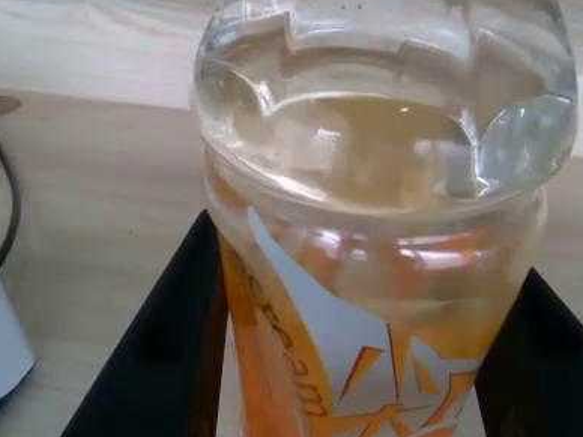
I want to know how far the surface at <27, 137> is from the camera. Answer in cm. 41.9
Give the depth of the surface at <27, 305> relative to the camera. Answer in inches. 10.6
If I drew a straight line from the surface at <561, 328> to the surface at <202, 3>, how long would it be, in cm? 41.8
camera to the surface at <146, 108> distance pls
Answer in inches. 18.8
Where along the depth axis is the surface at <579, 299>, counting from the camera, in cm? 30.0
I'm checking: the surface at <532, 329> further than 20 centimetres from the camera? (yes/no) No
